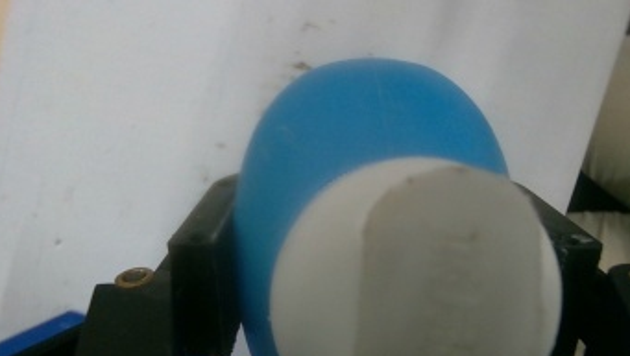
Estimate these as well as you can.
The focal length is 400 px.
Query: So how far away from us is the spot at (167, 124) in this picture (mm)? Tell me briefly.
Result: The distance from the camera to the spot at (167, 124) is 346 mm.
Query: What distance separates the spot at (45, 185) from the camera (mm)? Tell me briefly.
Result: From the viewpoint of this photo, the spot at (45, 185) is 359 mm away.
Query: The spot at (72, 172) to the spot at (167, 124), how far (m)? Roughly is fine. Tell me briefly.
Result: The spot at (72, 172) and the spot at (167, 124) sit about 0.10 m from each other.
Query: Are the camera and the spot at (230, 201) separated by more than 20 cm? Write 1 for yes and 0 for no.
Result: 0
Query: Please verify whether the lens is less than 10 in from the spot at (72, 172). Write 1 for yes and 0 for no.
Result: 0
